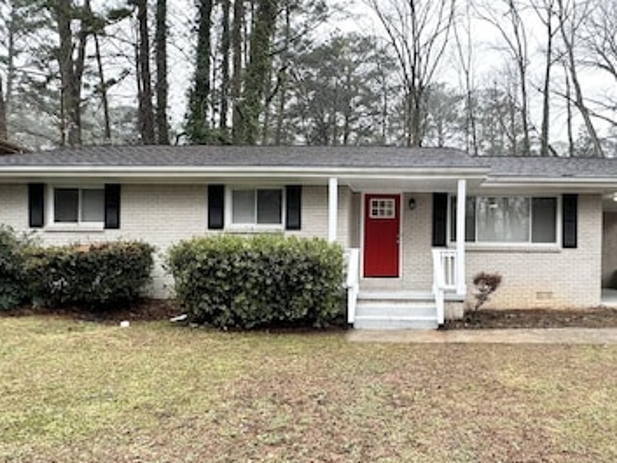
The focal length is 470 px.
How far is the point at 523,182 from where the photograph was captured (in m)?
8.62

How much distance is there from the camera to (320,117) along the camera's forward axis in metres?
19.8

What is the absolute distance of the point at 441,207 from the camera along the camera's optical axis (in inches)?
363

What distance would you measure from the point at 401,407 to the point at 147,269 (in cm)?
666

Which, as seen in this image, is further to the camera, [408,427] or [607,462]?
[408,427]

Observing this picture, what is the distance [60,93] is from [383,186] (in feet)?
47.9

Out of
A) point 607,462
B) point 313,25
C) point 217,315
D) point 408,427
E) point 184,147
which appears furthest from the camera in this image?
point 313,25

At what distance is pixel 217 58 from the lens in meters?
17.0

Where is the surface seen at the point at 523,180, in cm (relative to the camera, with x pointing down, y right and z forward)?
(-97, 421, 860)

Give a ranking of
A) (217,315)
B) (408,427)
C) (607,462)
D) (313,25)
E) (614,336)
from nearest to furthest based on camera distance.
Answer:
1. (607,462)
2. (408,427)
3. (614,336)
4. (217,315)
5. (313,25)

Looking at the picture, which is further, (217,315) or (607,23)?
(607,23)

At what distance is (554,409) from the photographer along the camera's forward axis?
3.53 meters

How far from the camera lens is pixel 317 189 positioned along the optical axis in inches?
372

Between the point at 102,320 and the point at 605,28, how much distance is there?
2046 cm

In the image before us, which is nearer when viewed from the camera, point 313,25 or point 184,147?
point 184,147

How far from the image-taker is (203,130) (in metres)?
15.5

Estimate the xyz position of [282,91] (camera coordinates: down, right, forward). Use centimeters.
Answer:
(-508, -74, 1813)

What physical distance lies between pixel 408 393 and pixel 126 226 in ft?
25.1

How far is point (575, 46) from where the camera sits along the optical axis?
59.9ft

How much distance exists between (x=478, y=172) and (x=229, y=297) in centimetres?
461

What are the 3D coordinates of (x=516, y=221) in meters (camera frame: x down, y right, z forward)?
(-0.20, 4.36, 9.16)

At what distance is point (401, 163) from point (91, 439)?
670cm

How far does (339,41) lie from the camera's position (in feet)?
54.7
